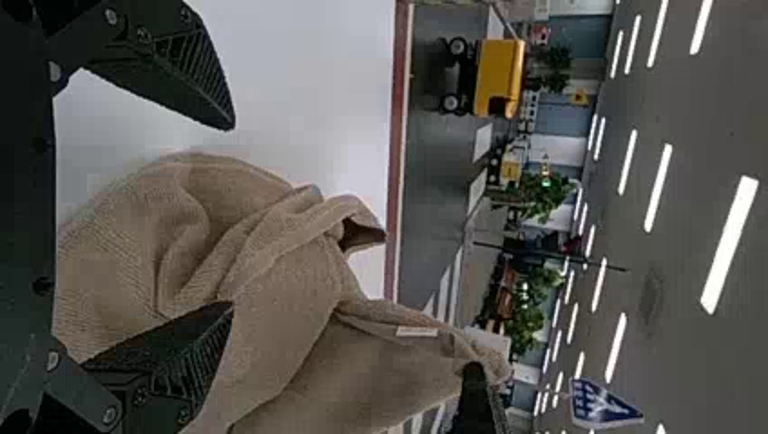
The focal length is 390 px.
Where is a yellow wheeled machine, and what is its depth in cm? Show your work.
Location: (486, 96)
Edge pixels: (479, 116), (485, 40)
Apparent size = sqrt((485 - 479)^2 + (116 - 40)^2) = 76 px
True size: about 72.2 cm
Distance = focal length * true size / apparent size = 390 * 72.2 / 76 = 370.5 cm
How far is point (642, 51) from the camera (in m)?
8.061
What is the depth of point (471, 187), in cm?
672.3
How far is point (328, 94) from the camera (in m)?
0.424
